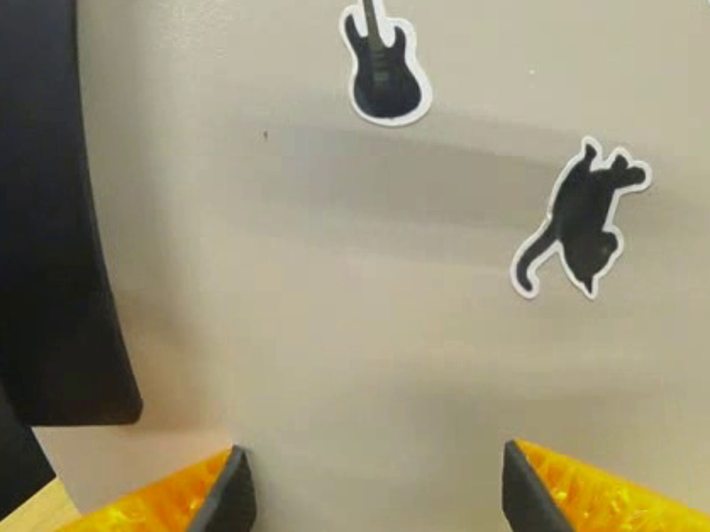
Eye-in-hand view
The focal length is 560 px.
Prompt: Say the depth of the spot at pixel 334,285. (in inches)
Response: 4.9 in

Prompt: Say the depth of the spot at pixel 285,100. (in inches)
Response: 4.3 in

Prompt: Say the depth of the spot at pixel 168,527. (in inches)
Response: 4.0 in

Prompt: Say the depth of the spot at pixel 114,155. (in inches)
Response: 4.3 in

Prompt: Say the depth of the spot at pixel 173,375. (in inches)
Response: 5.1 in

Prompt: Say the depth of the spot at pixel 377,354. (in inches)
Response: 5.1 in

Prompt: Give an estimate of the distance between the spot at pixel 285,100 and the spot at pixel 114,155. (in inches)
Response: 1.6 in

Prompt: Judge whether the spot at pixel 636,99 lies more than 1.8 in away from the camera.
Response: Yes

